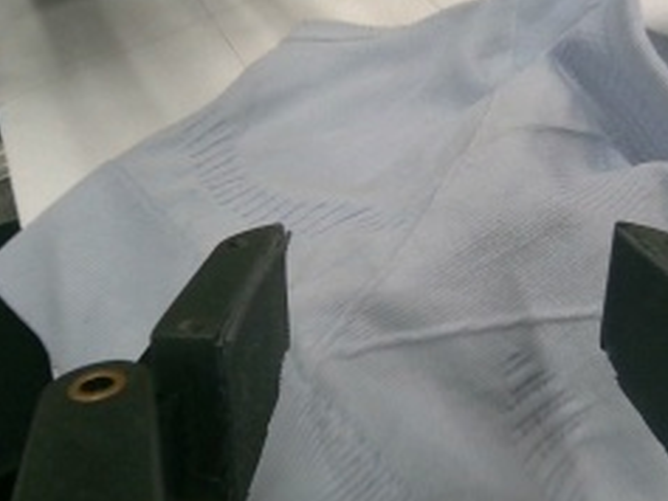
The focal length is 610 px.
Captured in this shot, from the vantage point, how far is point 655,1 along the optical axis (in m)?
0.257

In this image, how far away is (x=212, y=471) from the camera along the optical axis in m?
0.073

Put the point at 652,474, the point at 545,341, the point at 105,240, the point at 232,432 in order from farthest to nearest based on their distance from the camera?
1. the point at 105,240
2. the point at 545,341
3. the point at 652,474
4. the point at 232,432

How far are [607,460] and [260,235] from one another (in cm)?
10.9

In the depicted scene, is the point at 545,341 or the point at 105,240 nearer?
the point at 545,341

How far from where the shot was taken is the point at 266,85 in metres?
0.249

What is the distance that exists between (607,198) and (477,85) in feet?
0.229

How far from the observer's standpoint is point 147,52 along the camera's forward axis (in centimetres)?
29.9

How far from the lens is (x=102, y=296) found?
21.3 centimetres

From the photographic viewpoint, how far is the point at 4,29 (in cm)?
32.8

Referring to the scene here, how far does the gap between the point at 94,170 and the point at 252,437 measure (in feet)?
0.680

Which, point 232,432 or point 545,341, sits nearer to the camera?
point 232,432

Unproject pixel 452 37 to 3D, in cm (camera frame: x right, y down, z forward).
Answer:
(4.8, -8.6, 24.0)

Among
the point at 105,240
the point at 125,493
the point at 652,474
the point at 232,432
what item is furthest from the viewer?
the point at 105,240

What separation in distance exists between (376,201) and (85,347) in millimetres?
106

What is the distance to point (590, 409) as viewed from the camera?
0.157 metres

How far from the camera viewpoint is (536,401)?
16.0cm

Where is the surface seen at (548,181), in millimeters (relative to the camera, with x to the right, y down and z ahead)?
(69, -22, 191)

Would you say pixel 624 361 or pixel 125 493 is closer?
pixel 125 493

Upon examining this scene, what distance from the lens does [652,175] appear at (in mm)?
179

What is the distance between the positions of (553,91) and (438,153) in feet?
0.154

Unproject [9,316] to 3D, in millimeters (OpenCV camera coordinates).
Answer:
(-169, 34, 338)

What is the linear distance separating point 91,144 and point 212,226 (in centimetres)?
9.1
